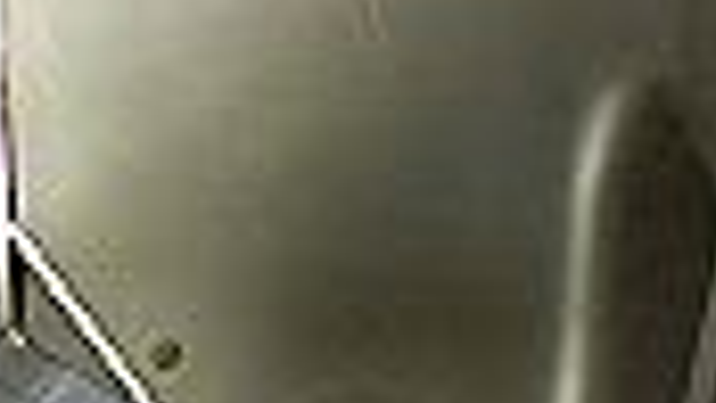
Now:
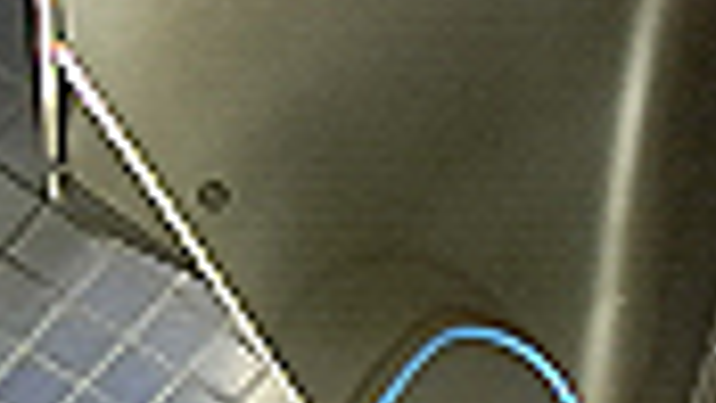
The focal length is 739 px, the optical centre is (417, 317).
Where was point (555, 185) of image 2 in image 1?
[509, 326]
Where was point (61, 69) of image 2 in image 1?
[12, 242]
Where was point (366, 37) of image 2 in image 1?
[316, 198]
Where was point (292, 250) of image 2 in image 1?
out of view
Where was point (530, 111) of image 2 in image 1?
[481, 258]
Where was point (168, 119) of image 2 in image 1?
[122, 287]
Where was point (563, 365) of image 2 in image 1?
out of view
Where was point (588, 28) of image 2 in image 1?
[534, 178]
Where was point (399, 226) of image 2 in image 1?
[355, 374]
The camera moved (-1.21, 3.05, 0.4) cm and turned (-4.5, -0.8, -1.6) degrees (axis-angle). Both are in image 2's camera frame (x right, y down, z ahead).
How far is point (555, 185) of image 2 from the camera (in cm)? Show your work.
Match in image 1: (509, 326)
Lens distortion: small
With the camera's turn undone = (509, 326) rotated by (4.5, 0.8, 1.6) degrees = (520, 271)
Shift in y = 271 - 185 = 86 px
Pixels from centre = 271 - 317 = -46 px
Depth = (focal length * move down - pixels from centre * move ahead) / shift = (739 * 3.05 - (-46) * 0.4) / 86 = (2253.95 - (-18.4)) / 86 = 2272.35 / 86 = 26.4 cm
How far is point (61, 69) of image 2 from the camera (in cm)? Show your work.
Match in image 1: (12, 242)
Lens distortion: small
With the camera's turn undone = (12, 242) rotated by (4.5, 0.8, 1.6) degrees = (24, 172)
Shift in y = 172 - 69 = 103 px
Pixels from centre = 172 - 317 = -145 px
Depth = (focal length * move down - pixels from centre * move ahead) / shift = (739 * 3.05 - (-145) * 0.4) / 103 = (2253.95 - (-58)) / 103 = 2311.95 / 103 = 22.4 cm
